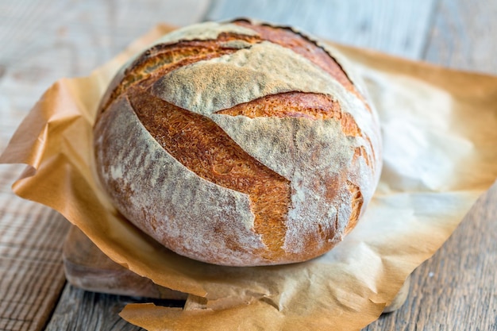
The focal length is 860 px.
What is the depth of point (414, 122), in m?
0.845
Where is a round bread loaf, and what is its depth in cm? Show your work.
Location: (239, 144)
Edges: (96, 122), (379, 165)
Size in pixels = √((379 − 96)² + (165 − 122)²) = 286 px
Actual size ≈ 22.0 cm
Depth = focal length × actual size / size in pixels = 860 × 22.0 / 286 = 66.2 cm
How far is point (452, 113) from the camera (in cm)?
86.2
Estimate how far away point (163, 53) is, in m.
0.716
